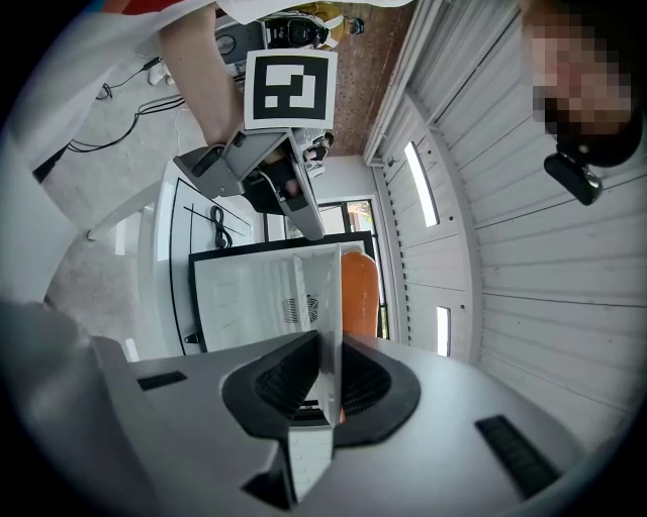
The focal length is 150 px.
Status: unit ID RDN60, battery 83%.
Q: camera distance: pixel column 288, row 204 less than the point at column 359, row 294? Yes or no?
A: No.
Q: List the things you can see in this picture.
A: A black gripper, a thin white panel, a white box-like object with a dark rim, an orange object, a black and white square marker, cables, ceiling lights, a window and people.
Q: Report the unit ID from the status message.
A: RDN60
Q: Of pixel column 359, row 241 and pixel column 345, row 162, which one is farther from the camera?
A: Pixel column 345, row 162.
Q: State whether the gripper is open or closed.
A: Closed on a thin white panel
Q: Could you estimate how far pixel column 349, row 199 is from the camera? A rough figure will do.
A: 136in.
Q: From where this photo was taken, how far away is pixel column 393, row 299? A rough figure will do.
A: 128in.
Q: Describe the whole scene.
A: This is a wide fisheye view of a bright indoor room with a pale ceiling, long strip lights and a window at the far end. Black gripper fingers are in front of a white object with a dark rim, with something orange beside it. A person's arm, a device bearing a black and white marker, and cables on the floor are also visible.
